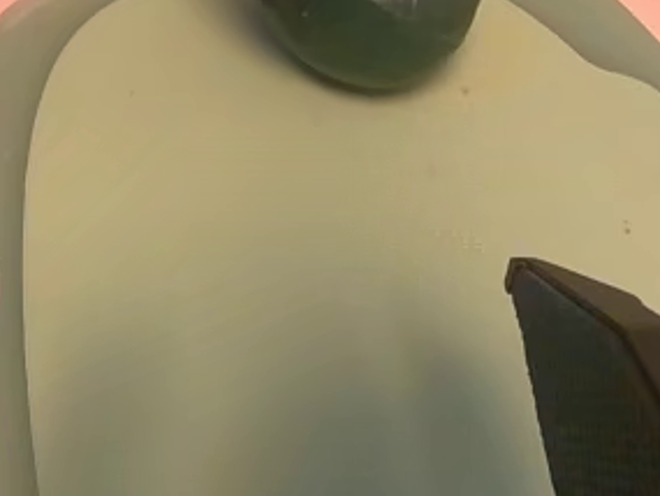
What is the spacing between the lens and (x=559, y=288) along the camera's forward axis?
0.402 ft

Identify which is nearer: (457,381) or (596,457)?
(596,457)

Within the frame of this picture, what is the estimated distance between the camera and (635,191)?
277 mm

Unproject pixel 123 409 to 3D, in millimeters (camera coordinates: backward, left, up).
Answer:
(-211, 48, -38)

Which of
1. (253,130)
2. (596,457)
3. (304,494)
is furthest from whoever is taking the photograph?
(253,130)

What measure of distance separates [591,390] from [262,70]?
207 millimetres

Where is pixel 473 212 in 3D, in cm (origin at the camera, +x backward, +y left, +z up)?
(-26.5, -3.9, 1.0)

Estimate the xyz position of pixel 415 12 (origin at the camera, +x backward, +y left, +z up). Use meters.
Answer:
(-0.274, -0.024, 0.069)

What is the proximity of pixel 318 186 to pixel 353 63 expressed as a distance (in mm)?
43

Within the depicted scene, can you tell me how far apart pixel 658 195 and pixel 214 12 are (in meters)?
0.154

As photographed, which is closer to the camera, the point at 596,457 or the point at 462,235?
the point at 596,457

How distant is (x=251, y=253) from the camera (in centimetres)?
24.6

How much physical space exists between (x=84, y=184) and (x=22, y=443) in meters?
0.084

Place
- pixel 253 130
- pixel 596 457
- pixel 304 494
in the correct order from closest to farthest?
pixel 596 457, pixel 304 494, pixel 253 130

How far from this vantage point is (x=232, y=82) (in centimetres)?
29.3

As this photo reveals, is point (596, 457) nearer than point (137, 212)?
Yes

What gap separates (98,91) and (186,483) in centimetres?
13.9

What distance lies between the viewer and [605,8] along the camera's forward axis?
0.342 meters

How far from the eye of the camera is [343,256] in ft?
0.817

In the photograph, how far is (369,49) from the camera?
0.278 m

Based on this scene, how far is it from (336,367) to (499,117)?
0.359 feet

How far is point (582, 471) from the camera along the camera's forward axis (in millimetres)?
113

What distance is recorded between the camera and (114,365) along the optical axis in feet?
0.716
